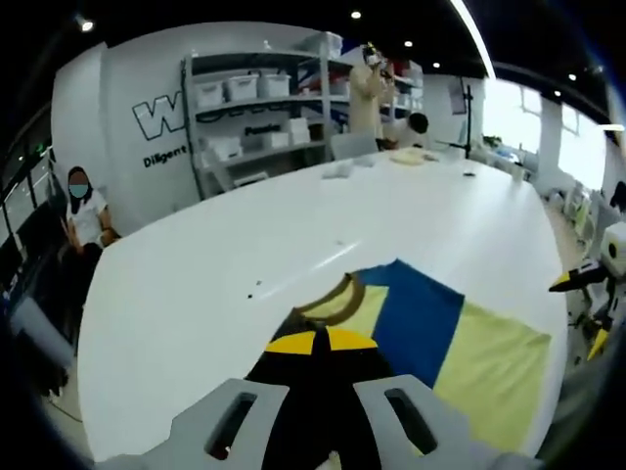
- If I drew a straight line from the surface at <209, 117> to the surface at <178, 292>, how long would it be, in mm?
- around 2298 mm
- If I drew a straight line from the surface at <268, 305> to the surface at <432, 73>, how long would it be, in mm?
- around 6523 mm
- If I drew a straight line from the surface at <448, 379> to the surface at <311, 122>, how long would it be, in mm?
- around 2966 mm
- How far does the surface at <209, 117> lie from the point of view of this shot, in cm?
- around 185.4 cm
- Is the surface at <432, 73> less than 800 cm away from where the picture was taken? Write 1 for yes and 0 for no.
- 1
